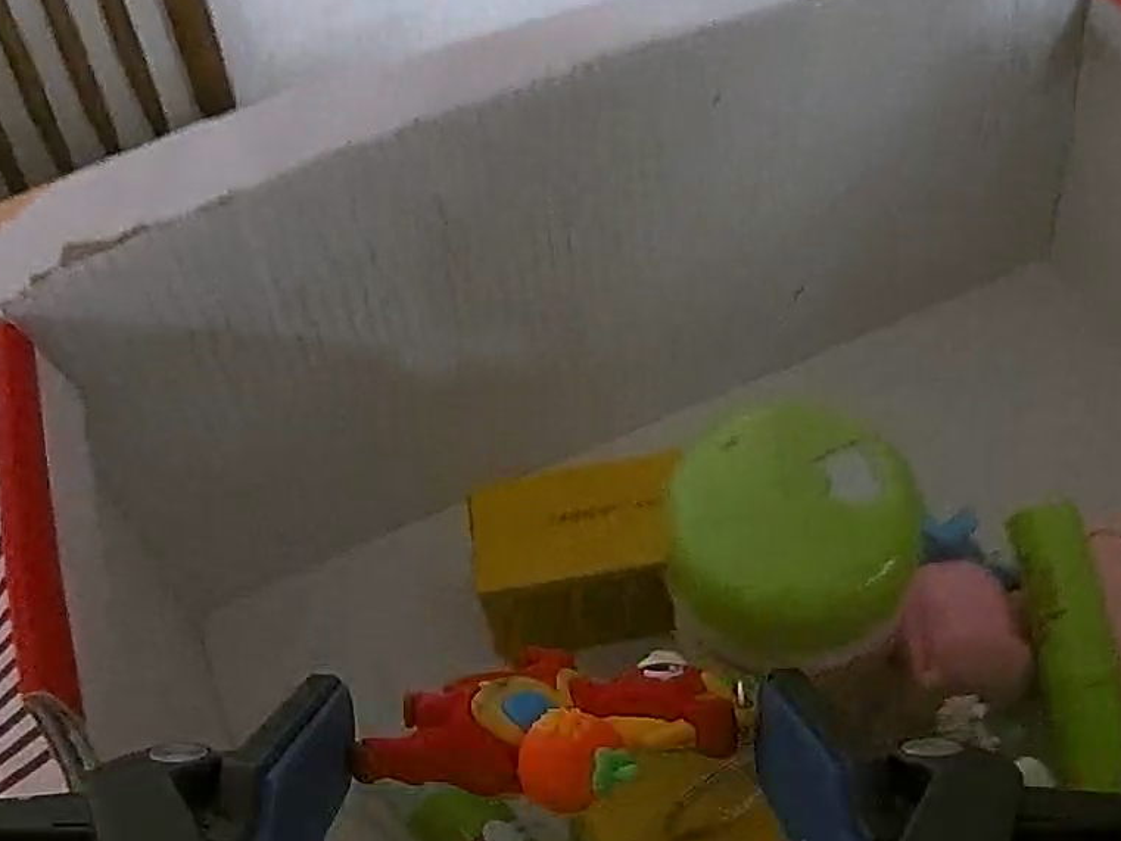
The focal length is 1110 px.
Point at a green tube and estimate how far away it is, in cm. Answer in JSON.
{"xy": [1068, 632], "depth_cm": 20.6}
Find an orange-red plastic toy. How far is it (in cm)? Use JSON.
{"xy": [553, 728], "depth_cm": 14.4}
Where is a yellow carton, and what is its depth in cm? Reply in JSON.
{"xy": [575, 544], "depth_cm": 23.7}
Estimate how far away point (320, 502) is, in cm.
26.7
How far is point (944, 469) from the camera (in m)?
0.276
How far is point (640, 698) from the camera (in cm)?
15.2
